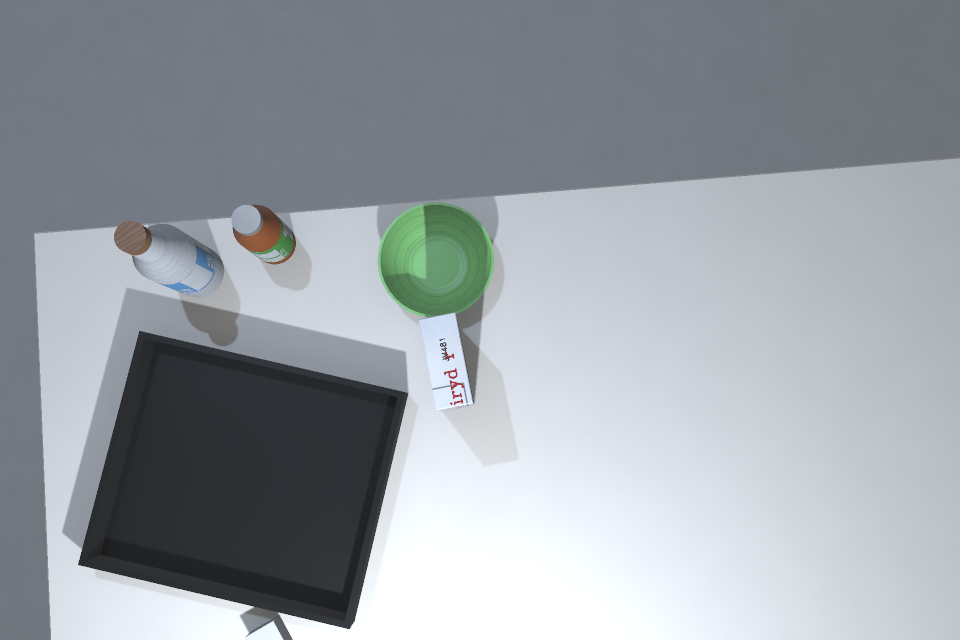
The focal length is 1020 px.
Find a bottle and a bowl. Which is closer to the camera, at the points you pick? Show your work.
Bottle: pixel (171, 258), depth ~ 102.1 cm
Bowl: pixel (435, 259), depth ~ 118.1 cm
Compare the depths: 102.1 < 118.1
Closer: bottle
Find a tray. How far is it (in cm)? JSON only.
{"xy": [244, 480], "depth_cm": 115.8}
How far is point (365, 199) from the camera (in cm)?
210.6
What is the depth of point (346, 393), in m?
1.17
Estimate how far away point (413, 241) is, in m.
1.18
